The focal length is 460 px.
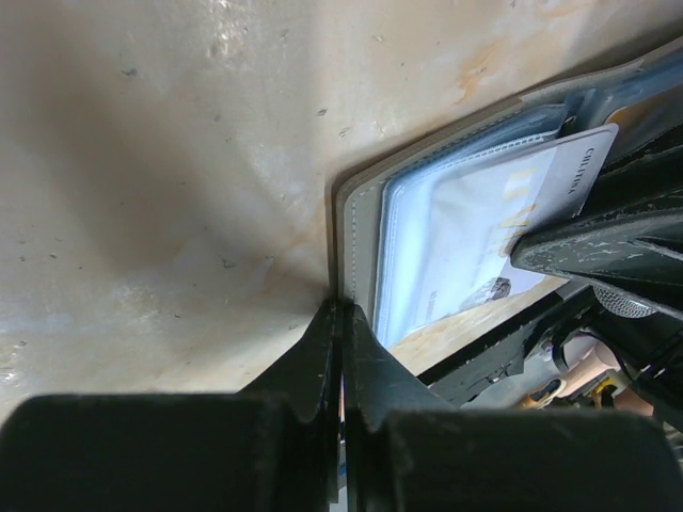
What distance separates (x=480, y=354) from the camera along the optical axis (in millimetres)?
334

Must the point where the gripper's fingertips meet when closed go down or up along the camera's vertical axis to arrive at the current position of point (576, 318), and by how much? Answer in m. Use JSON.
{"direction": "down", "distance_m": 0.036}

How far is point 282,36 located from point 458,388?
34.2 cm

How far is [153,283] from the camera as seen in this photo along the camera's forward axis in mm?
97

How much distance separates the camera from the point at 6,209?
0.068 meters

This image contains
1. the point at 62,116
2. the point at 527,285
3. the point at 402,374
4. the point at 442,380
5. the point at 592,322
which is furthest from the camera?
the point at 592,322

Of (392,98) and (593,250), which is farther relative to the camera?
(593,250)

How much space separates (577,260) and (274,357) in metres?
0.108

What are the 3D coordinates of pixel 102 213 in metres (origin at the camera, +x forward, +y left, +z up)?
(0.078, 0.041, 0.007)

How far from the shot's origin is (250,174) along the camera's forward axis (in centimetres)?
9.0

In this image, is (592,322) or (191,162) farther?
(592,322)

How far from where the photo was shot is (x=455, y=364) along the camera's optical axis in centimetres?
32.3

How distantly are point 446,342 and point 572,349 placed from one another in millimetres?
230

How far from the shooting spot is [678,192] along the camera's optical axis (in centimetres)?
13.0

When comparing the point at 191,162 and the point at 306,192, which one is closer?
the point at 191,162

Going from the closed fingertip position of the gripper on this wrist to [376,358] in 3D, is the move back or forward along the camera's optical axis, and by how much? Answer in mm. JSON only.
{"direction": "back", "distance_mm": 54}

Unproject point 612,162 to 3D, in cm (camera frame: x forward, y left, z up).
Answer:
(15.2, -9.0, 3.1)

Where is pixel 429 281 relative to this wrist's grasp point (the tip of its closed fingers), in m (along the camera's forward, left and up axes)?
(0.006, -0.030, 0.011)

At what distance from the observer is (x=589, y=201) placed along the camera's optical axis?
152 millimetres

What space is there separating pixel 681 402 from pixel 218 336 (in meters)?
0.381

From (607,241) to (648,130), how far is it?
0.051 metres

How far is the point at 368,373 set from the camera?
87mm

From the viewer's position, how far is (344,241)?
0.120m

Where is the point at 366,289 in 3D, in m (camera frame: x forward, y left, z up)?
(0.142, -0.008, -0.010)

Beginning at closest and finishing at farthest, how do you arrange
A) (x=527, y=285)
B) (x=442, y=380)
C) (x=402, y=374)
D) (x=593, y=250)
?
(x=402, y=374), (x=593, y=250), (x=527, y=285), (x=442, y=380)

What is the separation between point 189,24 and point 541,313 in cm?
35.2

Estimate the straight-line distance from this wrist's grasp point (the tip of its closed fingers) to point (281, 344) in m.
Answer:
0.021
